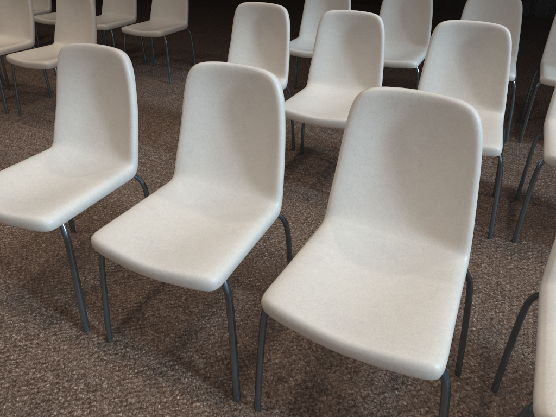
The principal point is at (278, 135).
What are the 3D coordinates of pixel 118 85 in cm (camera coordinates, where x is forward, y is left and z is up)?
(181, 61, 19)

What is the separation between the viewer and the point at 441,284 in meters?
1.23

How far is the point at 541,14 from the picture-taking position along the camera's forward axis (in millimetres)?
7626

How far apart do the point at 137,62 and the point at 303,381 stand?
4.12m

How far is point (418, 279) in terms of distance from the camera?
1.26 meters

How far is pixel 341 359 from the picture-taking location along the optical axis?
62.3 inches

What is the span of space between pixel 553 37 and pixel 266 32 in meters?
1.97

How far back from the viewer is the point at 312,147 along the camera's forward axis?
3.09 metres

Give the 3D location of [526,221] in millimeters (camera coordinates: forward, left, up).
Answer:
(2335, -1219, -423)

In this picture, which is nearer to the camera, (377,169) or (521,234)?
(377,169)

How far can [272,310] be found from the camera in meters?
1.16

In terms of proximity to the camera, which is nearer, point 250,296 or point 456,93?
point 250,296

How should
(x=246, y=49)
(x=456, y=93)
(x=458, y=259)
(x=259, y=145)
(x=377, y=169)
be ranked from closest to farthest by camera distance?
(x=458, y=259), (x=377, y=169), (x=259, y=145), (x=456, y=93), (x=246, y=49)

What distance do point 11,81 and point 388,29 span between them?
133 inches

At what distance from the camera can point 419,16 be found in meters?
3.60

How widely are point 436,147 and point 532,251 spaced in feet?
3.71

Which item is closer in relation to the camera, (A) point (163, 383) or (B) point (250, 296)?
(A) point (163, 383)

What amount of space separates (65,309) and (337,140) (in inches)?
77.0

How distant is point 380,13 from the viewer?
3701mm

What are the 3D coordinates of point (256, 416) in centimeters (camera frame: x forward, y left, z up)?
(139, 6, -83)

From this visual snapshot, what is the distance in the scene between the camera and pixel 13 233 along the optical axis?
2213 mm

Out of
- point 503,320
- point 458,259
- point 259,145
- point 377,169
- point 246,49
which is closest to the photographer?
point 458,259

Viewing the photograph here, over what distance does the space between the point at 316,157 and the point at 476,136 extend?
1731mm
